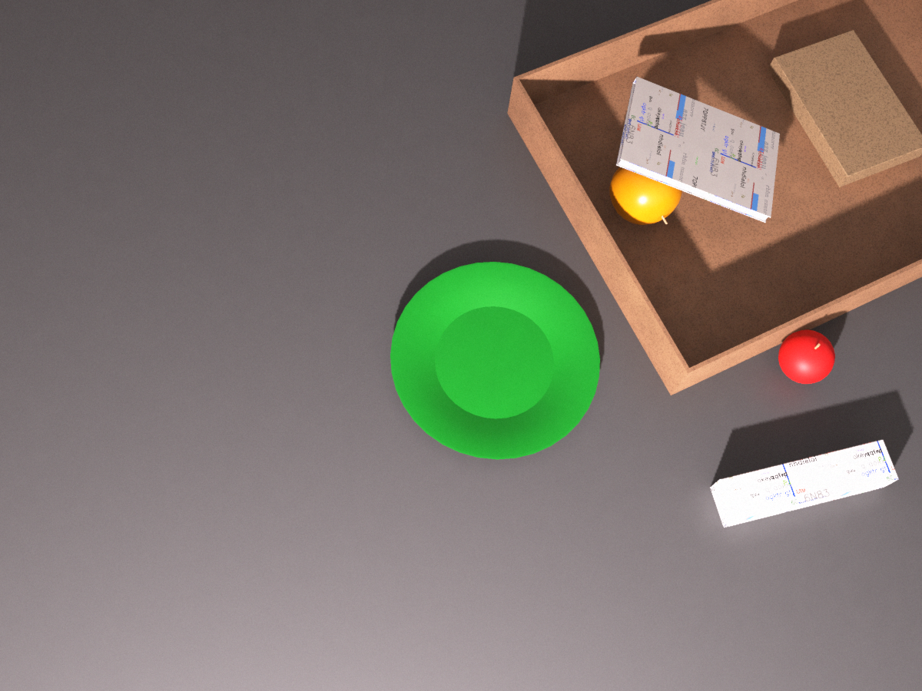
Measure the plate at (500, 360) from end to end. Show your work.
Physical size ≈ 23.0 cm
Edges: (390, 360), (599, 360)
Size in the image = 599 - 390 = 209 px
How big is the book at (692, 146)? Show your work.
Physical size ≈ 18.6 cm
Edges: (625, 120), (774, 178)
Size in the image = √((774 - 625)² + (178 - 120)²) = 160 px
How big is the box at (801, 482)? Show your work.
Physical size ≈ 19.2 cm
Edges: (716, 504), (890, 461)
Size in the image = √((890 - 716)² + (504 - 461)²) = 179 px
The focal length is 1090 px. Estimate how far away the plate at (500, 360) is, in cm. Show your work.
Depth = focal length × physical size / size in the image = 1090 × 23.0 / 209 = 120.0 cm
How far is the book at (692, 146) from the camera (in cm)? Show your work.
Depth = focal length × physical size / size in the image = 1090 × 18.6 / 160 = 126.7 cm
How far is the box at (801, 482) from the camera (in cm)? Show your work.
Depth = focal length × physical size / size in the image = 1090 × 19.2 / 179 = 116.9 cm
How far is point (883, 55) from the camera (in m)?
1.384
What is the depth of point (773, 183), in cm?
123.6
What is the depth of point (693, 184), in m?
1.200
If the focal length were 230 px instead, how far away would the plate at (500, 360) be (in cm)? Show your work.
Depth = focal length × physical size / size in the image = 230 × 23.0 / 209 = 25.3 cm
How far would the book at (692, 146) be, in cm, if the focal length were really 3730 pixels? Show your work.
Depth = focal length × physical size / size in the image = 3730 × 18.6 / 160 = 433.6 cm
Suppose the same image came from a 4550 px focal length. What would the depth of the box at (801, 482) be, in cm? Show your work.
Depth = focal length × physical size / size in the image = 4550 × 19.2 / 179 = 488.0 cm
